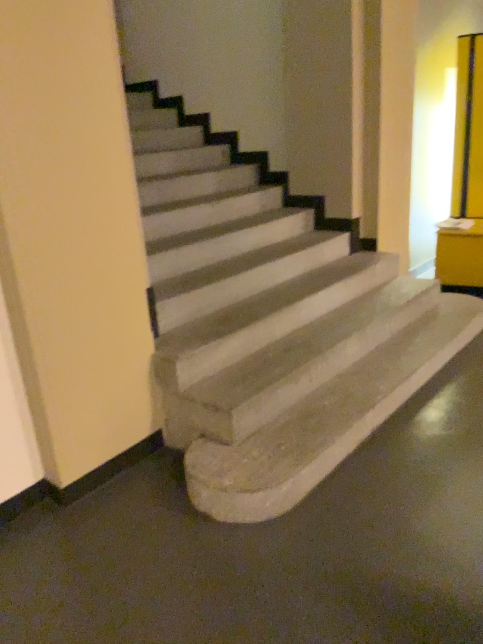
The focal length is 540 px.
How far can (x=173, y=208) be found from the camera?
12.0ft

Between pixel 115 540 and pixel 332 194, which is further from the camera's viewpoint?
pixel 332 194

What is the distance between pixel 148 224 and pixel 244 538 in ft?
6.80

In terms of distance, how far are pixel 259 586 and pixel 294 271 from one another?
6.66ft

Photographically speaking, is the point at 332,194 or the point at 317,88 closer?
the point at 317,88

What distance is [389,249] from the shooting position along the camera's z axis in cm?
423

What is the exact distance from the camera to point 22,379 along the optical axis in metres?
2.05

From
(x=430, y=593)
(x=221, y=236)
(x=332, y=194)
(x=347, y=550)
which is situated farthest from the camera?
(x=332, y=194)

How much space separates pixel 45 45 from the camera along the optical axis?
1815mm

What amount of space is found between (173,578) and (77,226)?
1286mm

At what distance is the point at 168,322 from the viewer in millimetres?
2643

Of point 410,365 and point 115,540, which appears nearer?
point 115,540

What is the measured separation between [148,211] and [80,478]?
6.41 ft

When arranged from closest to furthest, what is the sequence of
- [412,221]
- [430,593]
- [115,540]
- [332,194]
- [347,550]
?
[430,593], [347,550], [115,540], [332,194], [412,221]

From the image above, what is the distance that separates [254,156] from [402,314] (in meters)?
1.80

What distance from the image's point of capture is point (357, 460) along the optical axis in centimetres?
233

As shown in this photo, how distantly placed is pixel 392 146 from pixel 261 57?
1172 mm

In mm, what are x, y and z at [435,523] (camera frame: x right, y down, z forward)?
(697, 746, 1937)

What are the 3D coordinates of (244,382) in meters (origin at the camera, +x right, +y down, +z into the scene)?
(0.02, 0.31, 2.45)

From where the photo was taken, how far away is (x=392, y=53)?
12.8ft

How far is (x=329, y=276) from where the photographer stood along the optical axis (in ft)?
11.6

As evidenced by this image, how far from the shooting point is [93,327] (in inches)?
85.0

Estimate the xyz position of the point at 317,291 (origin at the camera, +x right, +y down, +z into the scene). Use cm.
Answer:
(46, -14, 327)
